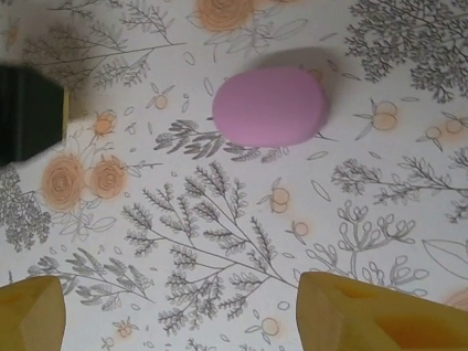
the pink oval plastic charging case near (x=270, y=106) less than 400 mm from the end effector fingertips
Yes.
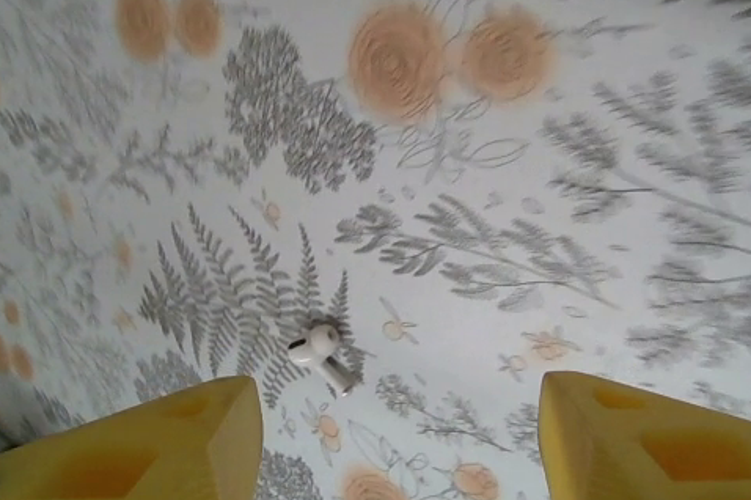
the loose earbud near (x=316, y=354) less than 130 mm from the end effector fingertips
No.
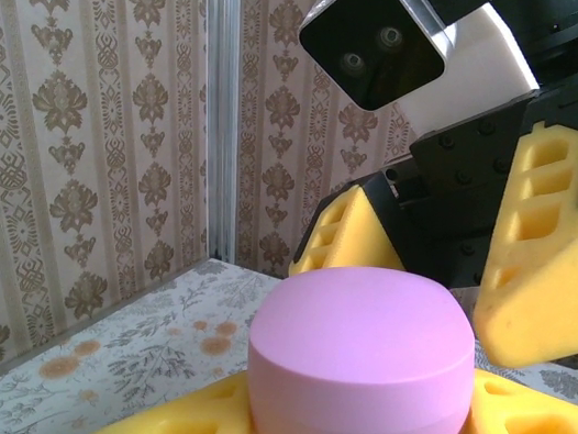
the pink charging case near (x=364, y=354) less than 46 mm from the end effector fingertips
Yes.
